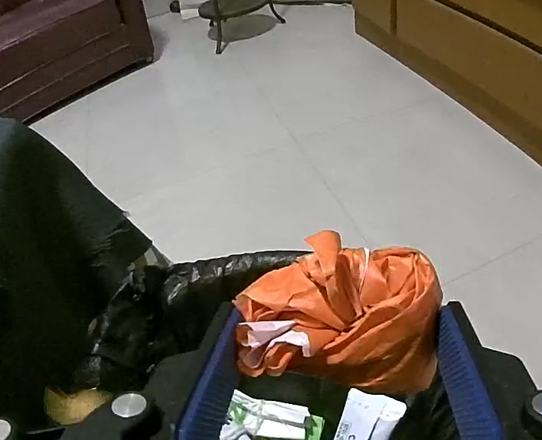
1. Is distance camera to point (507,177) smaller than 6 feet?
yes
2. Is distance camera to point (527,301) smaller than 1.4 feet?
no
3. Is distance camera to point (246,67) smaller than 8 feet?
yes
